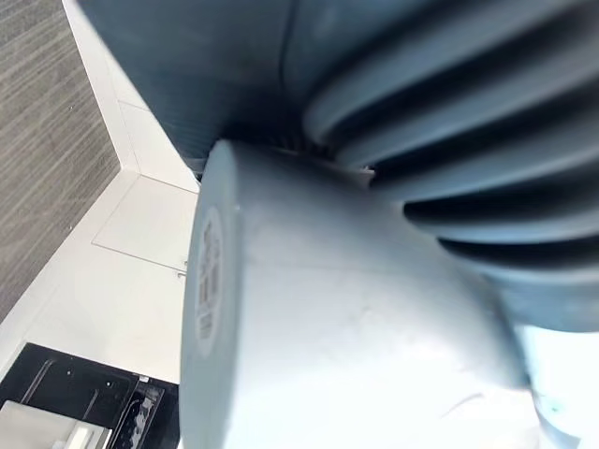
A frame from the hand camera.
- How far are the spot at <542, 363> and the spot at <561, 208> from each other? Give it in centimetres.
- 4.7 centimetres.
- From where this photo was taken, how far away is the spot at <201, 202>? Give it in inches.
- 3.5 inches.
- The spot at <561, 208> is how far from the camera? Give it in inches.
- 2.0 inches.
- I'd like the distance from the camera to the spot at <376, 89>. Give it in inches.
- 2.0 inches.
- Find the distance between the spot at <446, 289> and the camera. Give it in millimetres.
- 72 millimetres.
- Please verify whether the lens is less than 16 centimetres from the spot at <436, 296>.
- Yes.
